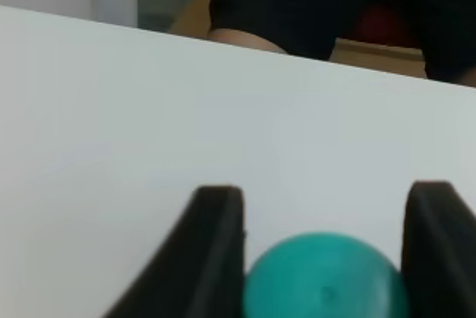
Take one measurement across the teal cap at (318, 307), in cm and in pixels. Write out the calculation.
Actual size ≈ 2.0 cm
Edges: (243, 307), (407, 307)
Size in the image = 407 - 243 = 164 px
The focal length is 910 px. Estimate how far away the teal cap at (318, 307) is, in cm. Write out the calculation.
Distance = focal length · actual size / size in the image = 910 · 2.0 / 164 = 11.1 cm
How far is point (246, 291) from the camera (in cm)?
11.0
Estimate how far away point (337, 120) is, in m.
0.65
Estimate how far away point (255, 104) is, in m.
0.66
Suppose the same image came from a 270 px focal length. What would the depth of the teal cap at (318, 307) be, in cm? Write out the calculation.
Distance = focal length · actual size / size in the image = 270 · 2.0 / 164 = 3.3 cm
